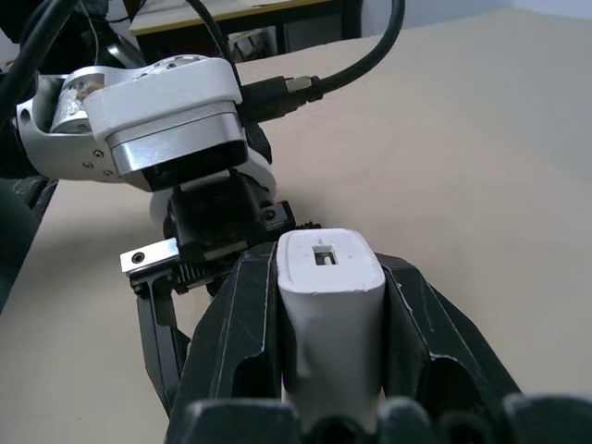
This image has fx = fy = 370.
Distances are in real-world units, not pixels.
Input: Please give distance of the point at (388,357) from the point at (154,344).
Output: About 11.1 cm.
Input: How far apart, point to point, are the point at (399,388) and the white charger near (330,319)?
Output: About 1.7 cm.
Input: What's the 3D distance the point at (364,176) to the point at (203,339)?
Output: About 26.4 cm.
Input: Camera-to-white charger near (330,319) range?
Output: About 6.9 cm.
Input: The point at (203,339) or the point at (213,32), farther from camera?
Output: The point at (213,32).
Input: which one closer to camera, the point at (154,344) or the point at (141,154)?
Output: The point at (141,154).
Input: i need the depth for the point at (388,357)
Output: About 7.2 cm.
